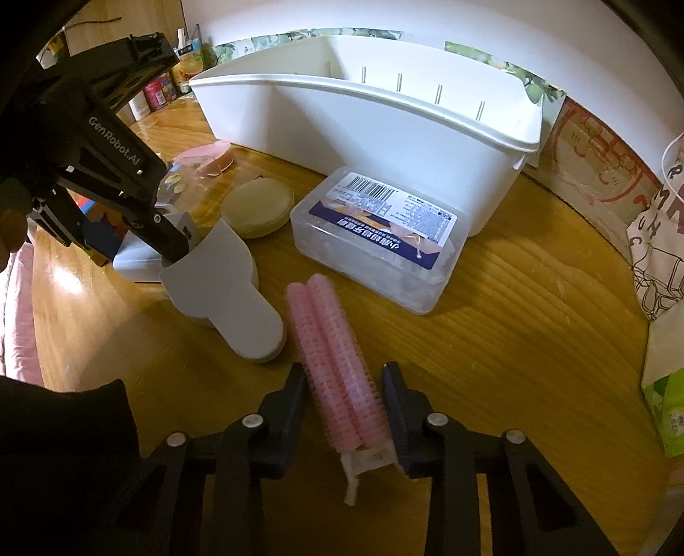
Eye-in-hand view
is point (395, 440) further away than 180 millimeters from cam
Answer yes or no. No.
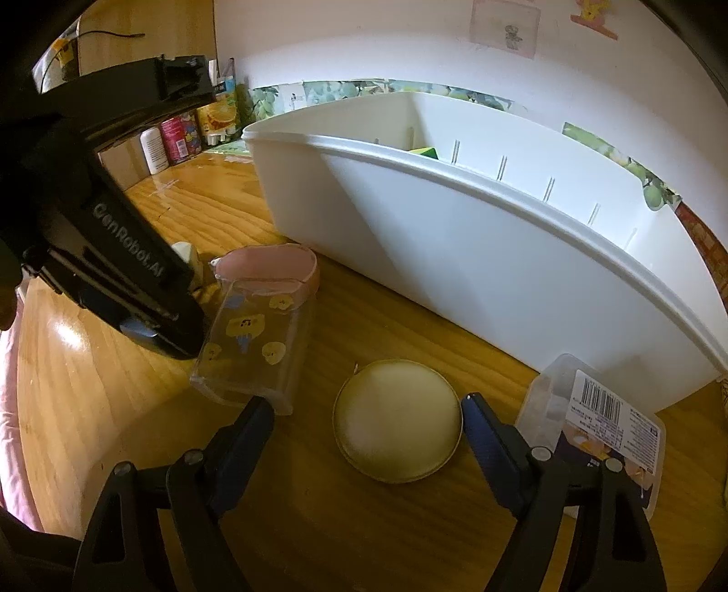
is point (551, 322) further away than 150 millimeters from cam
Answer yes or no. No.
